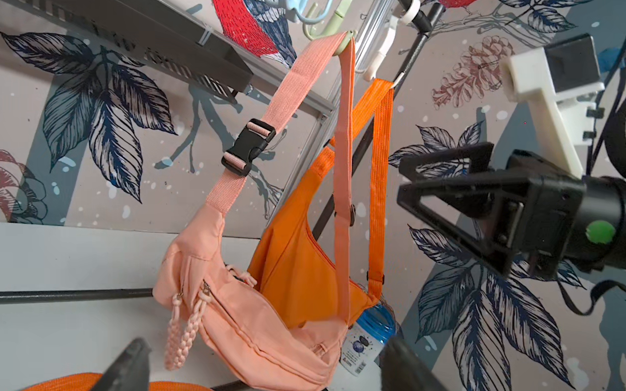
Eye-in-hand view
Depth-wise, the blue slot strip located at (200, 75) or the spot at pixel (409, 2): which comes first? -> I can't find the blue slot strip in this picture.
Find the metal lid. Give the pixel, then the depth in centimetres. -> I can't see the metal lid here.
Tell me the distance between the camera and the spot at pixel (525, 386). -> 66.0 cm.
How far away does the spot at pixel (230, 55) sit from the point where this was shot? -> 61.1 cm.
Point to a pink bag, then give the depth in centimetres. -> (253, 334), 40.3 cm
